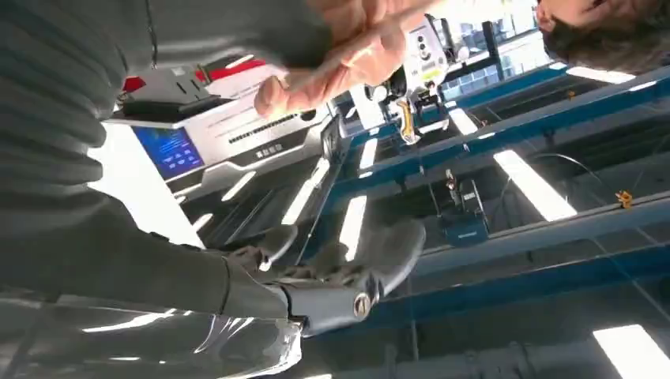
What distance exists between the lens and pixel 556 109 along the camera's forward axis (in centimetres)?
353.4

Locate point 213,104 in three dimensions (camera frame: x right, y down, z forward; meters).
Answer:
(-0.493, -0.356, 1.377)

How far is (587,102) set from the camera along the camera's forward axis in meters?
3.40

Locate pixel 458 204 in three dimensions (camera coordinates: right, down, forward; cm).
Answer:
(78.1, 7.8, 217.0)

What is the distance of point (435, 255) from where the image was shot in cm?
238.2

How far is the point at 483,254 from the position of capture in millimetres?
2313

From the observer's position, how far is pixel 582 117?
3466 mm

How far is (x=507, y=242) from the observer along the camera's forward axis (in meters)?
2.26

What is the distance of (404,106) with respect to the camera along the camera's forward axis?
205.6 cm

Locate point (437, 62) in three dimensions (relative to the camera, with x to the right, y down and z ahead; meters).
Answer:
(0.546, -0.700, 1.831)

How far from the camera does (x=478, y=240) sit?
7.153 ft

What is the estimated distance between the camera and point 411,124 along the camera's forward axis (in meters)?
2.08
